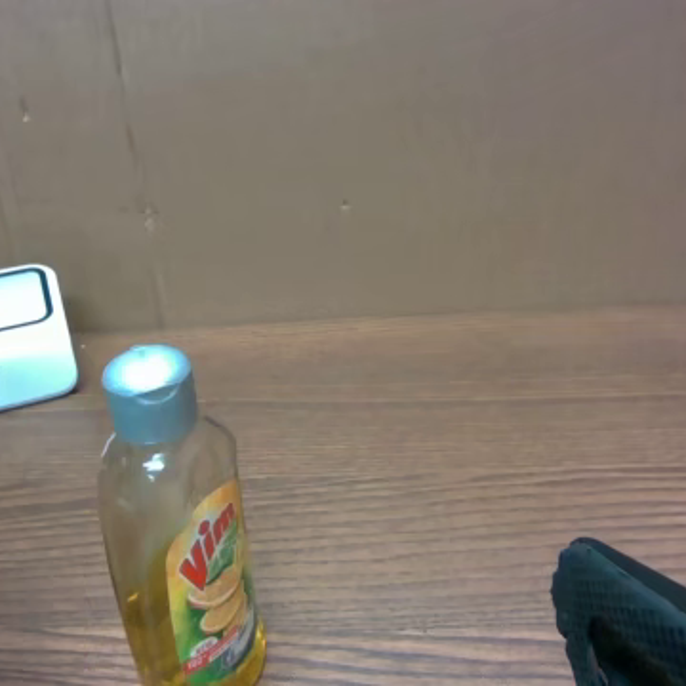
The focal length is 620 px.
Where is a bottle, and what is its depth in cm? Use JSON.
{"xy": [166, 479], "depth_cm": 21.6}
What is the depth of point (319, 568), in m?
0.336
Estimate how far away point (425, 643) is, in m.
0.289
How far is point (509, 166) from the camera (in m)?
0.558
